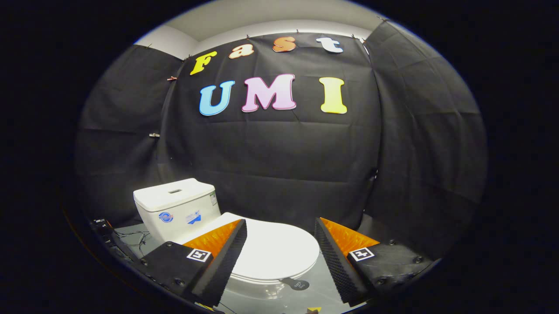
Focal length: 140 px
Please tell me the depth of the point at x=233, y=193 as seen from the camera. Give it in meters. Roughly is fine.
1.03 m.
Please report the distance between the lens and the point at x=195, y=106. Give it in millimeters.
991 mm.
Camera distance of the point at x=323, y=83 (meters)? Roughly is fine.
0.81 m.
